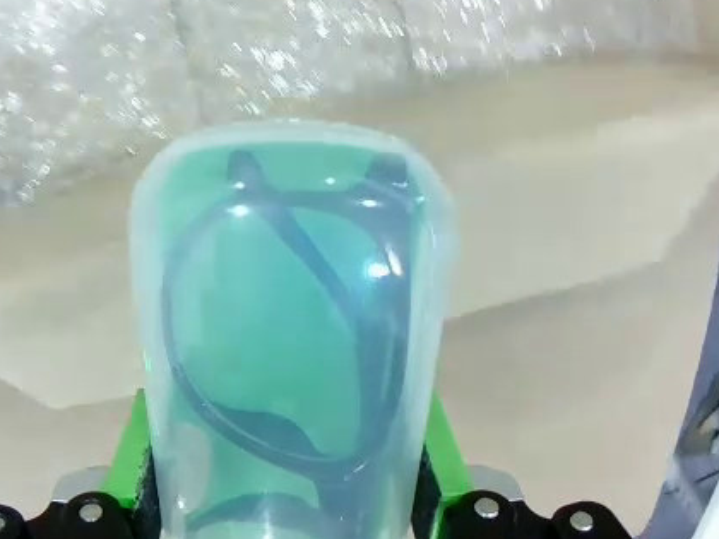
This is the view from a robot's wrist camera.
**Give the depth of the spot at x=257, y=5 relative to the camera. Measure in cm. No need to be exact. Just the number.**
24

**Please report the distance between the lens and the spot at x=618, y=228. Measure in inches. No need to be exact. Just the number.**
11

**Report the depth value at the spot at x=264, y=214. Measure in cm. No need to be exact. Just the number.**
11

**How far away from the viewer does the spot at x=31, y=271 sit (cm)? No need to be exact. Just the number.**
19

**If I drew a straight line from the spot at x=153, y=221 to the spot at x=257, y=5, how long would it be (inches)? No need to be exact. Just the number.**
6

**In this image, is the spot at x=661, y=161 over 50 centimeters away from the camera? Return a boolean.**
False

